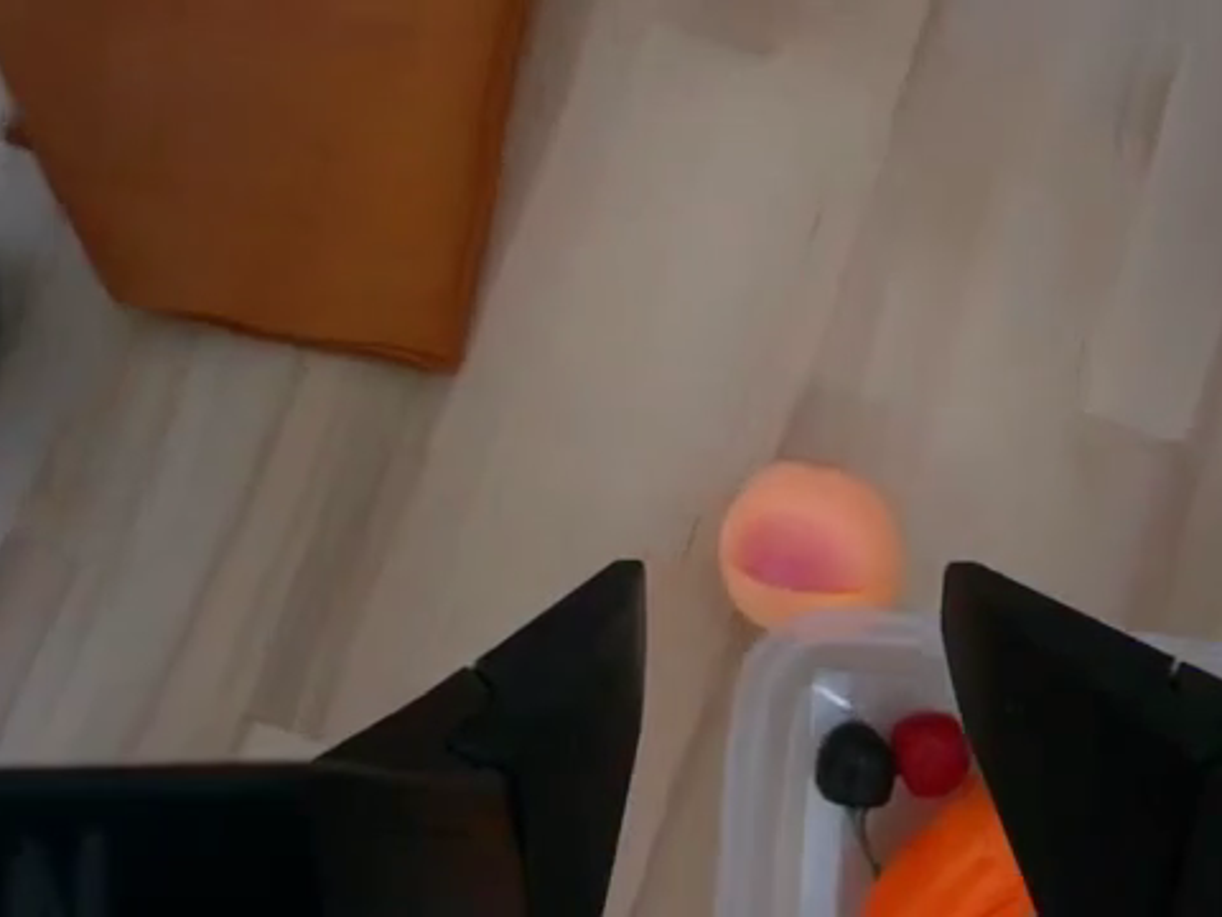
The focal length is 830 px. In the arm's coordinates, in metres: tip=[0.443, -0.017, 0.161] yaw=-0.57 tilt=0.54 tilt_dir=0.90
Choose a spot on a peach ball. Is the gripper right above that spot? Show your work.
Peach ball: at (810, 541)
Spot straight below the gripper: (727, 619)
Gap right in the picture ≈ 0.020 m
Gap up in the picture ≈ 0.020 m
Picture right, in the arm's axes = (cos(yaw), sin(yaw)) = (cos(-0.57), sin(-0.57)) = (0.842, -0.540)
Picture up, in the arm's axes = (-sin(yaw), cos(yaw)) = (0.540, 0.842)
Move = gap right × picture right + gap up × picture up = 0.020 × (0.842, -0.540) + 0.020 × (0.540, 0.842) = (0.028, 0.006) m
Goal = tip + move = (0.443, -0.017) + (0.028, 0.006) = (0.471, -0.011) m
Distance to move = √(0.028² + 0.006²) = 0.029 m
Lined up (within 0.02 m)? 0.029 ≥ 0.02, so no
